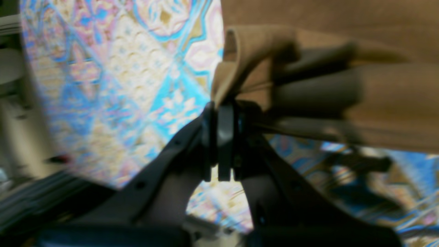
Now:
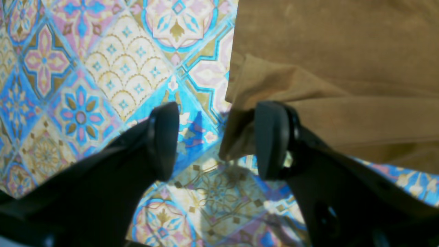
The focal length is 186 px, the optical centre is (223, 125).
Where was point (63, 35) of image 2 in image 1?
[89, 47]
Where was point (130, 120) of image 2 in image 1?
[151, 112]
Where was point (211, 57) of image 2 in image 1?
[200, 37]
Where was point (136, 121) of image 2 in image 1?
[155, 112]
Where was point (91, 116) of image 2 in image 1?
[123, 112]
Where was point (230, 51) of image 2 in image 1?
[220, 25]
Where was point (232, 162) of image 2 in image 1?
hidden
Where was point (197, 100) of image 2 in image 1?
[197, 85]
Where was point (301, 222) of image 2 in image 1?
hidden
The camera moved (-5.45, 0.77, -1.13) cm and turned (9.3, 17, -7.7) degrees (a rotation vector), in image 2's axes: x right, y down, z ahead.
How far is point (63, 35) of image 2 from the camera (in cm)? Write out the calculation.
In image 1: (89, 47)
Lens distortion: small
Corrected for the turn = (89, 47) rotated by (-9.3, -17, 7.7) degrees = (9, 38)
Parallax in x = 9 − 63 = -54 px
Pixels from centre = 9 − 223 = -214 px
Depth = (focal length × move right − pixels from centre × move ahead) / parallax = (186 × (-5.45) − (-214) × (-1.13)) / (-54) = (-1013.7 − 241.82) / (-54) = -1255.52 / (-54) = 23.3 cm
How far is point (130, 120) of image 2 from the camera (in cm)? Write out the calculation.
In image 1: (151, 112)
Lens distortion: small
Corrected for the turn = (151, 112) rotated by (-9.3, -17, 7.7) degrees = (78, 127)
Parallax in x = 78 − 130 = -52 px
Pixels from centre = 78 − 223 = -145 px
Depth = (focal length × move right − pixels from centre × move ahead) / parallax = (186 × (-5.45) − (-145) × (-1.13)) / (-52) = (-1013.7 − 163.85) / (-52) = -1177.55 / (-52) = 22.6 cm
